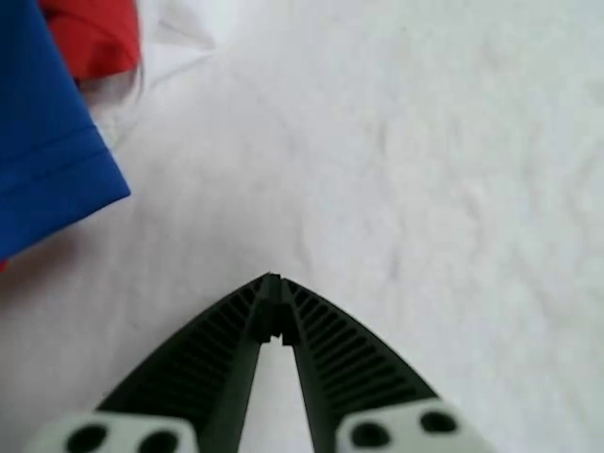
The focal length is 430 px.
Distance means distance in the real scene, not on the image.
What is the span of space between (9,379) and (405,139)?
15.5 centimetres

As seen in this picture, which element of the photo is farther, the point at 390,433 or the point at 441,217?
the point at 441,217

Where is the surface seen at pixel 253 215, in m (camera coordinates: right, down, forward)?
(-0.016, -0.004, 0.144)

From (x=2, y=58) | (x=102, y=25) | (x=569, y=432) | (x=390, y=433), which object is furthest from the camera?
(x=569, y=432)

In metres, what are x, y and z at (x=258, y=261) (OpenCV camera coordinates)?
(-0.015, 0.012, 0.143)

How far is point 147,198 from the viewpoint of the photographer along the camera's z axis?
145 millimetres

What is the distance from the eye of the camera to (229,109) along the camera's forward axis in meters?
0.146

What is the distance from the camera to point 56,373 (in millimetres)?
142

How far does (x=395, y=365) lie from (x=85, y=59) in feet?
0.356

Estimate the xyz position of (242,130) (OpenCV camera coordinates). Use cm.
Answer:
(-2.0, -3.3, 14.5)

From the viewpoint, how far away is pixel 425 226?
14.1 cm

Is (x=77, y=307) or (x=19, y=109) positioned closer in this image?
(x=19, y=109)

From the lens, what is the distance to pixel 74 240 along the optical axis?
145mm

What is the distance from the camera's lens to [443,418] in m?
0.074

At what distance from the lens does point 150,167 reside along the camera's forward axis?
0.145 meters

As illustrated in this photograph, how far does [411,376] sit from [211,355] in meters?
0.043

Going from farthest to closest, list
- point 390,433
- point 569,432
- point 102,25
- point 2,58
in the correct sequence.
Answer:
1. point 569,432
2. point 102,25
3. point 2,58
4. point 390,433

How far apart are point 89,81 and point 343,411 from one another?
0.389 ft

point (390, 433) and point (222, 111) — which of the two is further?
point (222, 111)

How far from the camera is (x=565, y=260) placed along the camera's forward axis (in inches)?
5.49

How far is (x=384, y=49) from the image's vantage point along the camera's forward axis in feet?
0.475

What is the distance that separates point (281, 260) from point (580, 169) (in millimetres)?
103
